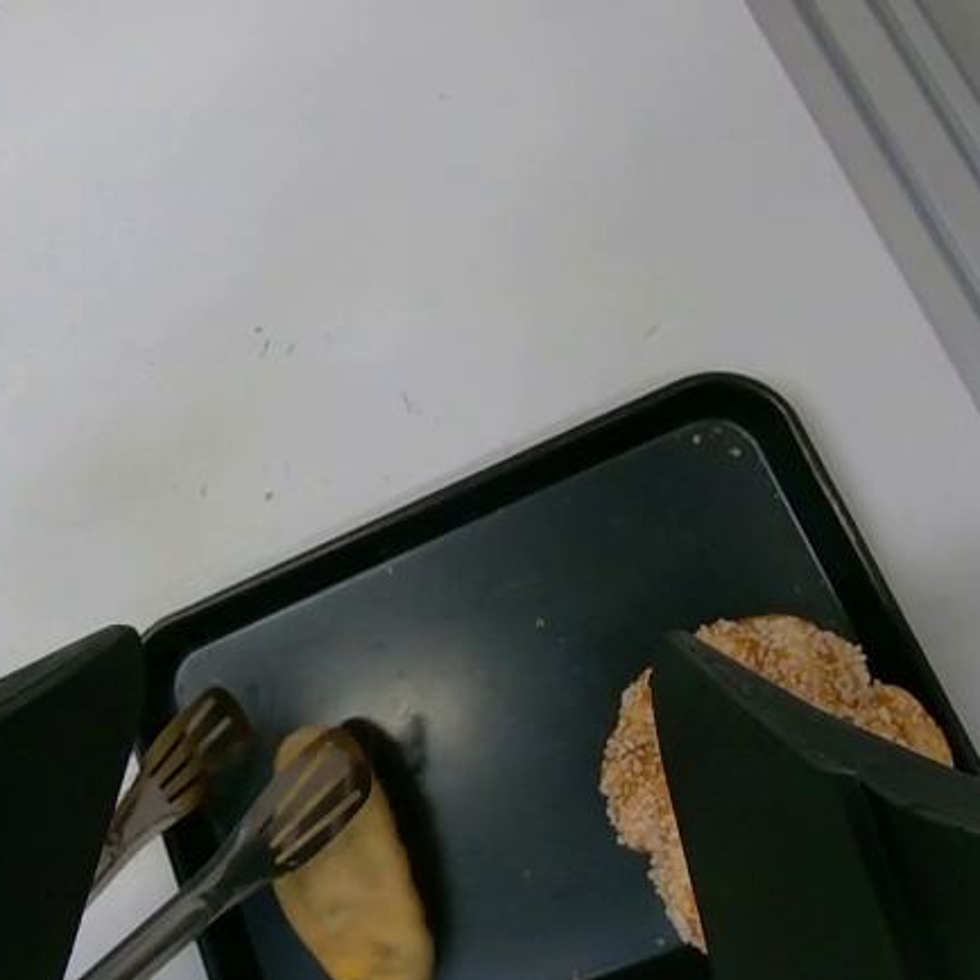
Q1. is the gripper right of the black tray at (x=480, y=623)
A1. No.

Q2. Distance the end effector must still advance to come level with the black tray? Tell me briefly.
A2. About 158 mm.

